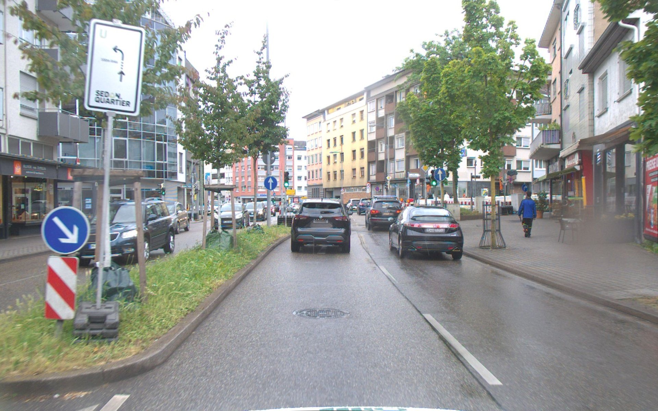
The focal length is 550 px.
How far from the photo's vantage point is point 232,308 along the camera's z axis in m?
7.83

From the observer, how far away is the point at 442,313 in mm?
7668

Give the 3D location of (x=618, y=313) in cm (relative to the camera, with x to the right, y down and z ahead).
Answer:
(407, 152, 793)

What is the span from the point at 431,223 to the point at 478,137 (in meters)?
4.24

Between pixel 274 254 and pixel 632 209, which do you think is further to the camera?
pixel 632 209

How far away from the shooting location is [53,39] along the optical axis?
17.6 ft

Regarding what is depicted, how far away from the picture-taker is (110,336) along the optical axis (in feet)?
16.8

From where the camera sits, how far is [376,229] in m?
29.8

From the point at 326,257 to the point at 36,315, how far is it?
409 inches

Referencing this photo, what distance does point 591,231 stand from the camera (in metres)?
17.7

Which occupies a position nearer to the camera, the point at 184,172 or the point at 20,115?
the point at 20,115

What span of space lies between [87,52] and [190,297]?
10.5 feet

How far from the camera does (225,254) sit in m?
12.3

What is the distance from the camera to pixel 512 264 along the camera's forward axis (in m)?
13.4

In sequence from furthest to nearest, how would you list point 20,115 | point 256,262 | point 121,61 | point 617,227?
1. point 20,115
2. point 617,227
3. point 256,262
4. point 121,61

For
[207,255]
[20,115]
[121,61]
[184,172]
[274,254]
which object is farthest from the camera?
[184,172]

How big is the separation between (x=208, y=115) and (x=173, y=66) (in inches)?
266

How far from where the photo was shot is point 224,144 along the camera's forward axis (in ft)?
44.2

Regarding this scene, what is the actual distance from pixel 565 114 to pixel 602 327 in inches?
1115

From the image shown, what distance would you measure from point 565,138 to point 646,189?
57.1ft

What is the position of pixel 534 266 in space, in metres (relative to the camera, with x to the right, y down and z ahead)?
(4.61, 1.41, 12.73)

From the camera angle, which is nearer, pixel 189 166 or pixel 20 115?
pixel 20 115

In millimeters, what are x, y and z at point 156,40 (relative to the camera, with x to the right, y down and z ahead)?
(-2088, -1801, 6483)
